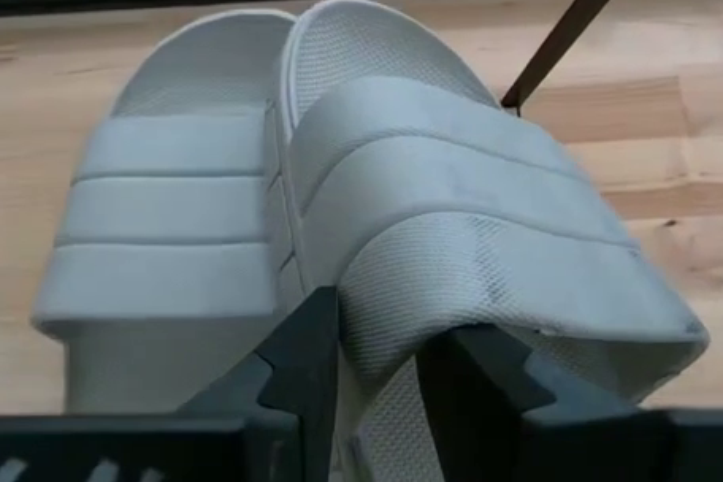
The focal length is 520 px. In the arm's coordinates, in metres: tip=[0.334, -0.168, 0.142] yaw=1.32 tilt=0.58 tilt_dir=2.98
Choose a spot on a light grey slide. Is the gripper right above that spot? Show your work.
Light grey slide: pixel (482, 235)
Going straight down, the gripper lands at: (382, 308)
Gap right in the image ≈ 0.017 m
Gap up in the image ≈ 0.013 m
Image right, in the arm's axes = (cos(yaw), sin(yaw)) = (cos(1.32), sin(1.32)) = (0.248, 0.969)
Image up, in the arm's axes = (-sin(yaw), cos(yaw)) = (-0.969, 0.248)
Move = gap right · image right + gap up · image up = 0.017 · (0.248, 0.969) + 0.013 · (-0.969, 0.248) = (-0.008, 0.020) m
Target = tip + move = (0.334, -0.168) + (-0.008, 0.020) = (0.326, -0.148) m
Distance to move = √((-0.008)² + 0.020²) = 0.022 m
Lined up (within 0.02 m)? 0.022 ≥ 0.02, so no
